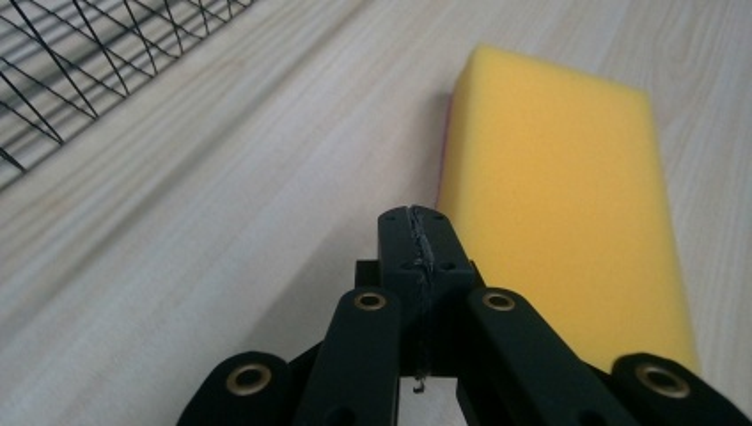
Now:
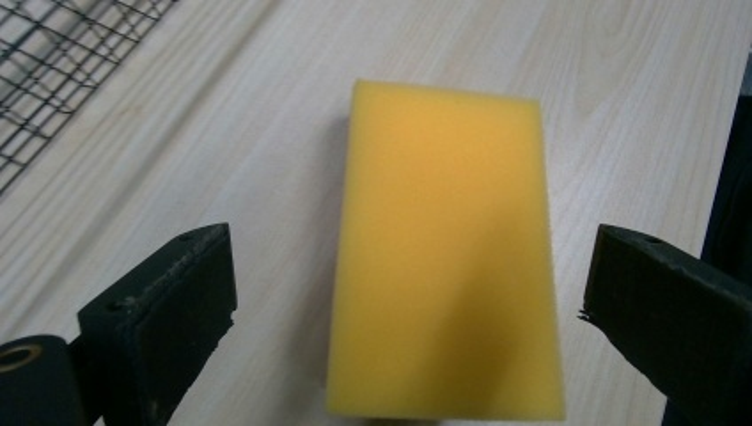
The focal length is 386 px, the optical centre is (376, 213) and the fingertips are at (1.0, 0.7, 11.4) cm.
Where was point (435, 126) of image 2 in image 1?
[553, 93]
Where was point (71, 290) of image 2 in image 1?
[158, 221]
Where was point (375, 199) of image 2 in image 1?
[501, 147]
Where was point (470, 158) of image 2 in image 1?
[588, 126]
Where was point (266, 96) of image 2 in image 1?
[366, 69]
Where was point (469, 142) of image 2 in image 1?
[585, 112]
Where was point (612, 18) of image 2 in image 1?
[677, 48]
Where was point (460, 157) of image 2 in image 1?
[578, 123]
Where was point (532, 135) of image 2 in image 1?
[643, 116]
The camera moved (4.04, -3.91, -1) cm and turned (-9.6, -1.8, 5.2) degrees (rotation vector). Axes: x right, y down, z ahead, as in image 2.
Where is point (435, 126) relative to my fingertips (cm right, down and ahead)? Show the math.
Match in image 1: (553, 93)
Lens distortion: small
With the camera's turn undone = (553, 93) rotated by (9.6, 1.8, -5.2) degrees = (566, -3)
Shift in x = 566 - 435 = 131 px
Pixels from centre = 566 - 376 = 190 px
Depth = (focal length * move right - pixels from centre * move ahead) / shift = (386 * 4.04 - 190 * (-1)) / 131 = (1559.44 - (-190)) / 131 = 1749.44 / 131 = 13.4 cm
Right of the camera = (x - centre x) * depth / focal length = (435 - 376) * 13.4 / 386 = 2.0 cm
Down from the camera = (y - centre y) * depth / focal length = (126 - 213) * 13.4 / 386 = -3.0 cm
Offset = (right, down, depth) - fingertips = (2.0, -3.0, 13.4) - (1.0, 0.7, 11.4) = (1.0, -3.7, 2.0) cm
Between the fingers? no
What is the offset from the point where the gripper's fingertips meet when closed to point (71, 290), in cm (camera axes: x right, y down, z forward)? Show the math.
Match in image 1: (158, 221)
Lens distortion: small
With the camera's turn undone = (158, 221) rotated by (9.6, 1.8, -5.2) degrees = (171, 176)
Shift in y = 176 - 290 = -114 px
Pixels from centre = 176 - 213 = -37 px
Depth = (focal length * move down - pixels from centre * move ahead) / shift = (386 * (-3.91) - (-37) * (-1)) / (-114) = (-1509.26 - 37) / (-114) = -1546.26 / (-114) = 13.6 cm
Right of the camera = (x - centre x) * depth / focal length = (71 - 376) * 13.6 / 386 = -10.7 cm
Down from the camera = (y - centre y) * depth / focal length = (290 - 213) * 13.6 / 386 = 2.7 cm
Offset = (right, down, depth) - fingertips = (-10.7, 2.7, 13.6) - (1.0, 0.7, 11.4) = (-11.7, 2.0, 2.2) cm
Between the fingers? no
